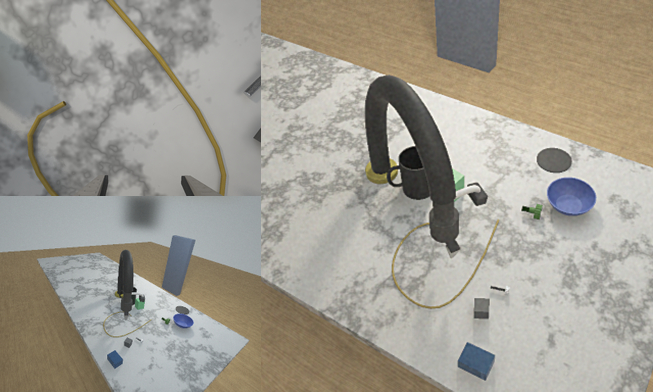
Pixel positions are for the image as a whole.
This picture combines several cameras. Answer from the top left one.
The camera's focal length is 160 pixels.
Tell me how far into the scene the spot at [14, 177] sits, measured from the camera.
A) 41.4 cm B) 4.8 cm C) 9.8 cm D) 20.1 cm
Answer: D
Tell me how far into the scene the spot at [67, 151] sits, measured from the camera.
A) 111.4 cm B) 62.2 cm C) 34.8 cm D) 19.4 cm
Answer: D
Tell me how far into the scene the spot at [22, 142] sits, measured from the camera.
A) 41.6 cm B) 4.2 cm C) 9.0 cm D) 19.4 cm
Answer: D
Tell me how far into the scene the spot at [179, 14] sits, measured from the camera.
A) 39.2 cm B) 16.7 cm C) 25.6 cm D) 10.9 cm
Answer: B
